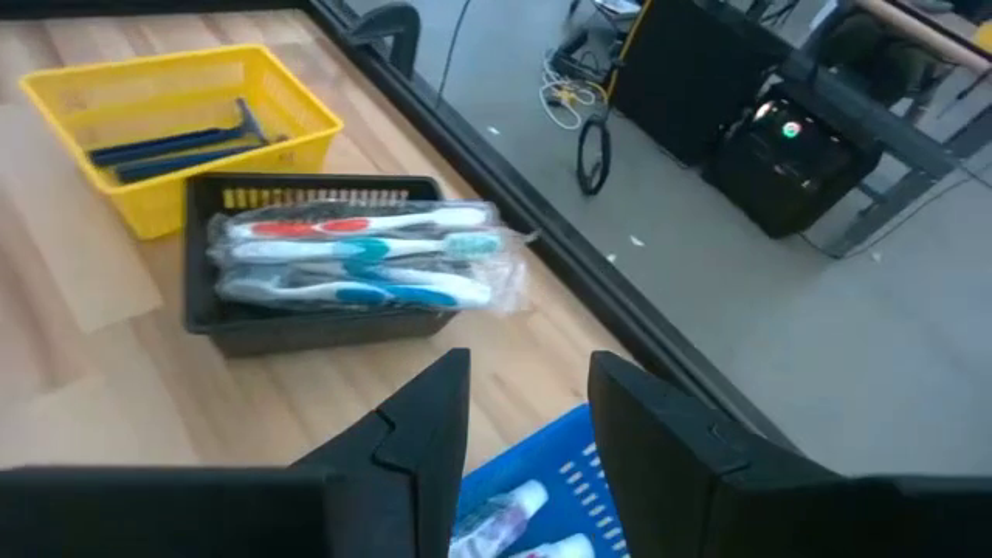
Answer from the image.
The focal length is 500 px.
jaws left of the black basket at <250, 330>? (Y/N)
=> N.
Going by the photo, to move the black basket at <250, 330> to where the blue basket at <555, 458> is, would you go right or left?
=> right
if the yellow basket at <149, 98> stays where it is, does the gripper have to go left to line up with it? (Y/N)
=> Y.
